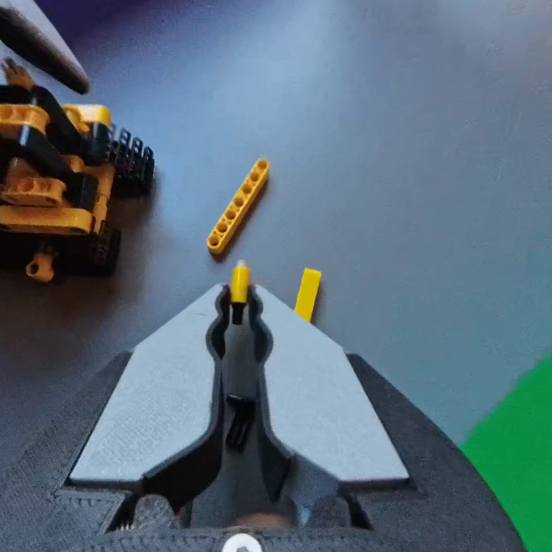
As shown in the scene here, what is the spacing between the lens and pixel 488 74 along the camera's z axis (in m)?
0.225

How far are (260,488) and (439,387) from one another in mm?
92

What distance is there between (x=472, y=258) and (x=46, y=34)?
19.6 centimetres

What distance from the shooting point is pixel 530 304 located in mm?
175

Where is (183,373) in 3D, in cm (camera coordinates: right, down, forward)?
(-2.4, 2.6, 8.4)

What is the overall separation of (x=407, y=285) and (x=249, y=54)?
6.41 inches

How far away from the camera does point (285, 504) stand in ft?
0.438

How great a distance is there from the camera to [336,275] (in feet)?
0.572

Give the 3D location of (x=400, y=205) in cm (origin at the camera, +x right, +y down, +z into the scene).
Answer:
(6.2, -3.3, 19.1)

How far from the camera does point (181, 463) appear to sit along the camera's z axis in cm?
6.1

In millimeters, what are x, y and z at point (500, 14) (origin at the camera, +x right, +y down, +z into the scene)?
(129, -149, 241)

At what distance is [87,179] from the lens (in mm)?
137

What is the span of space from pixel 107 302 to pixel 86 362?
0.100 ft

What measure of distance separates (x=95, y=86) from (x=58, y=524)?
22.9cm

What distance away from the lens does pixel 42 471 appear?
56mm

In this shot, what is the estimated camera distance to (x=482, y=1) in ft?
0.801

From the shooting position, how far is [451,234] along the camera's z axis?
0.612 ft
